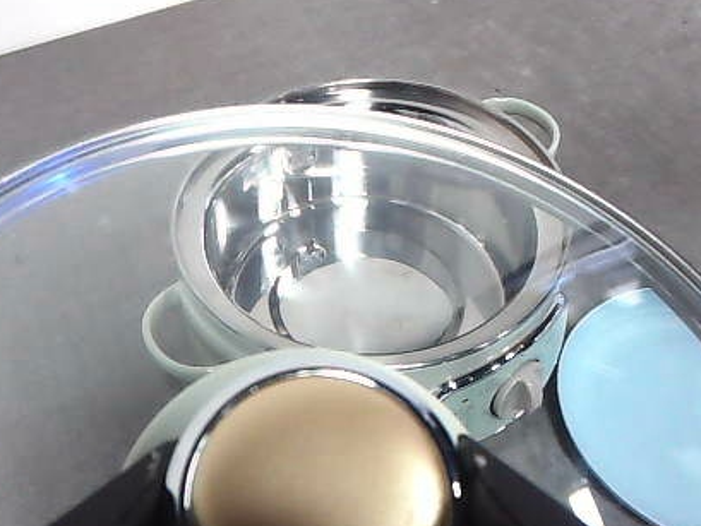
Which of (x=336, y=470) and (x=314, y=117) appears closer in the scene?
(x=336, y=470)

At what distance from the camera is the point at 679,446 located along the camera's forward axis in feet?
1.637

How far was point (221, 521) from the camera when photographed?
10.2cm

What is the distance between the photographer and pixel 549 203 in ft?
0.619

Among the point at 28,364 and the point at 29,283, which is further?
the point at 29,283

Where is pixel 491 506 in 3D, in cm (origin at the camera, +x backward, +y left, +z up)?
(-10.3, -1.9, -3.3)

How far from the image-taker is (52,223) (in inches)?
25.20

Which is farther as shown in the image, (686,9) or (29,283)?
(686,9)

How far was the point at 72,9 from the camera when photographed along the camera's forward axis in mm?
818

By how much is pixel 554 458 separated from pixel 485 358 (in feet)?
0.433

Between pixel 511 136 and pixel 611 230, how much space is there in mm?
352

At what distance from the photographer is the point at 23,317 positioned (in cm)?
57.8

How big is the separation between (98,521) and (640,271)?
13.0cm

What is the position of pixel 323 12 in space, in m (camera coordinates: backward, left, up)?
(-0.844, 0.030, 0.266)

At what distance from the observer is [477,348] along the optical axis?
407 millimetres

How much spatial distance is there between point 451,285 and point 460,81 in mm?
353

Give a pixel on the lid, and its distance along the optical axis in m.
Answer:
(11,340), 0.565 m

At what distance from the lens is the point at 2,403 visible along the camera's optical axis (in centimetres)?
53.3
